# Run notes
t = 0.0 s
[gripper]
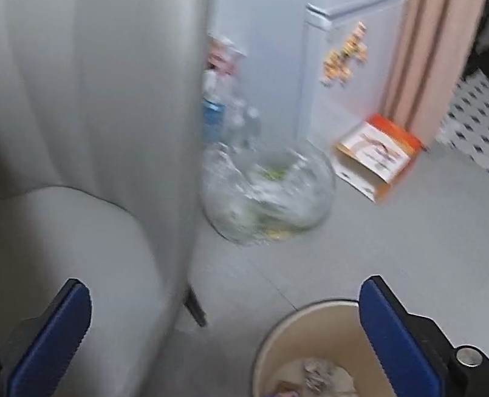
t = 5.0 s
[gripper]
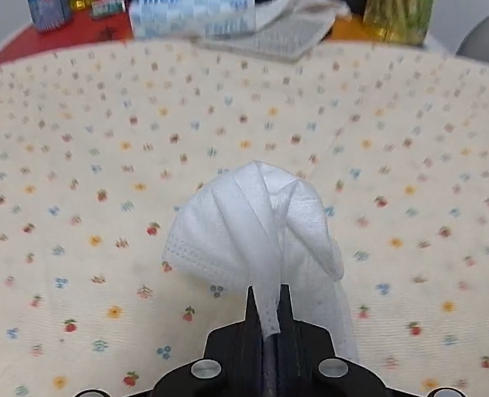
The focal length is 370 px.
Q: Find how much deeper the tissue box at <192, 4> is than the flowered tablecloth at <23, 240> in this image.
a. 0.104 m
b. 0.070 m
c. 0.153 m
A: c.
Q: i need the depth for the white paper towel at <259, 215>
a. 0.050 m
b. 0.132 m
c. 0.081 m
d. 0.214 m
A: b.
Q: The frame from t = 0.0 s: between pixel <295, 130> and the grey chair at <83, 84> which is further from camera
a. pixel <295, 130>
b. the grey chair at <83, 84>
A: a.
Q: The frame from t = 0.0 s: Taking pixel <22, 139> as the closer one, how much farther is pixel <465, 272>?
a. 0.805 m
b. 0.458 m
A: b.
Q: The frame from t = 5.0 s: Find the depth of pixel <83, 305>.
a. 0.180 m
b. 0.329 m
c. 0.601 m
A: a.
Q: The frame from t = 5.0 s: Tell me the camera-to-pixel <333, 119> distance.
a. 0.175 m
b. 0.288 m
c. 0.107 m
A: b.
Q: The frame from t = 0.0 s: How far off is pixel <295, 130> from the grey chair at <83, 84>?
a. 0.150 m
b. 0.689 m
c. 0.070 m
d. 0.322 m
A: b.
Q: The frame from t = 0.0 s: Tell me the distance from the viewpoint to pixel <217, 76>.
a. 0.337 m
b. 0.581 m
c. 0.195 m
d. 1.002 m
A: d.
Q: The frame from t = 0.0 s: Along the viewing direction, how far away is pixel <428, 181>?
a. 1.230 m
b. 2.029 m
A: a.
